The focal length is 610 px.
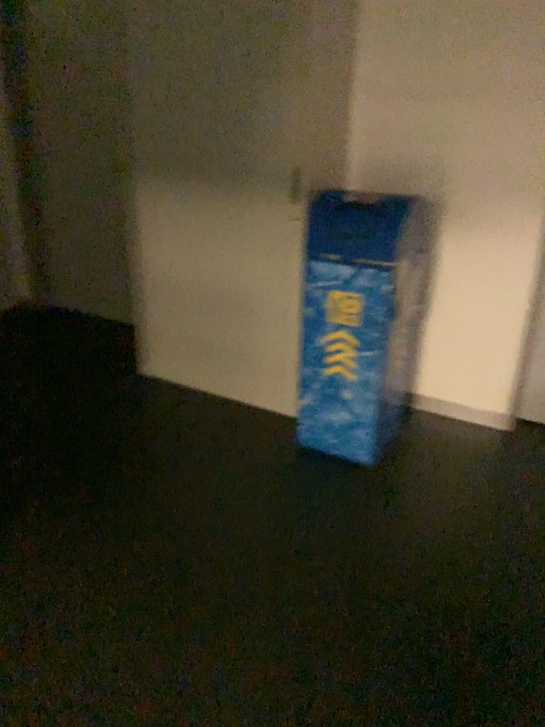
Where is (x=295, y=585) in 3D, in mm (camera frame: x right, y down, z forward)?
(75, 723, 1928)

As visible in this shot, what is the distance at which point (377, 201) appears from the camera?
7.45 feet

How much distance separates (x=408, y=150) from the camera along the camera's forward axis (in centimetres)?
269

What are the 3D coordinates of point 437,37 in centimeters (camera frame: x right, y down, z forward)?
(67, -129, 248)

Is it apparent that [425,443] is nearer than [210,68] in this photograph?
No

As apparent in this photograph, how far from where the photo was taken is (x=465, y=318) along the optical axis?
9.25 feet

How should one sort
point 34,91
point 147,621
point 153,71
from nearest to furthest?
point 147,621 < point 153,71 < point 34,91

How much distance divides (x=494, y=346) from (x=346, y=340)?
0.81m

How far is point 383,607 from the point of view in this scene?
6.08 ft

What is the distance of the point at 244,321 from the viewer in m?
2.93

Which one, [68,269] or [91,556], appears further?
[68,269]

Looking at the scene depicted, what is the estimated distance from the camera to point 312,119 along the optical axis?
250cm

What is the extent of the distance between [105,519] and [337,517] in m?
0.84

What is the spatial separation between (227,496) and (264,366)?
2.60 ft

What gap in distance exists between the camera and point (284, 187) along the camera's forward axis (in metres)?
2.60

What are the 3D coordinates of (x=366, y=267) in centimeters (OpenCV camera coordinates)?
(35, -33, 229)

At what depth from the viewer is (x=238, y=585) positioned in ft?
6.29

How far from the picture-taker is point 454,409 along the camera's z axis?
2986 millimetres

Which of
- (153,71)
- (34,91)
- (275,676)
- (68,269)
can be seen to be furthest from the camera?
(68,269)

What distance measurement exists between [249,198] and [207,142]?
12.3 inches

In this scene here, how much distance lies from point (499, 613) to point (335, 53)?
6.87 ft

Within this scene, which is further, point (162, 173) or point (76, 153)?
point (76, 153)

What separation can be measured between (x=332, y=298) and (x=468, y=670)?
4.37 feet
